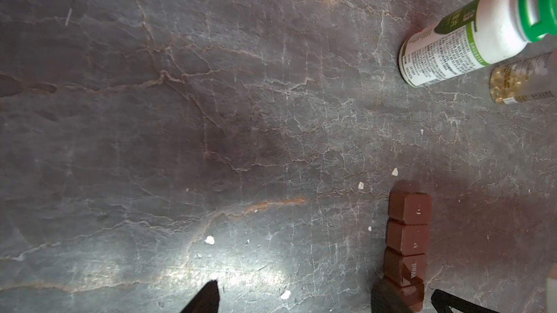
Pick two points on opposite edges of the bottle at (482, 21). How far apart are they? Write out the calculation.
Physical size ≈ 4.9 cm
Edge pixels: (472, 1), (501, 60)
Apparent size = sqrt((501 - 472)^2 + (60 - 1)^2) = 66 px
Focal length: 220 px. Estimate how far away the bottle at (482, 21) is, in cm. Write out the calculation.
Distance = focal length * physical size / apparent size = 220 * 4.9 / 66 = 16.3 cm
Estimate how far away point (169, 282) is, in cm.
15.1
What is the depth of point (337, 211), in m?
0.21
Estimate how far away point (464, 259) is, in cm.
30.3
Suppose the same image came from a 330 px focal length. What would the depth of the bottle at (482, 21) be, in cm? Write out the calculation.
Distance = focal length * physical size / apparent size = 330 * 4.9 / 66 = 24.5 cm
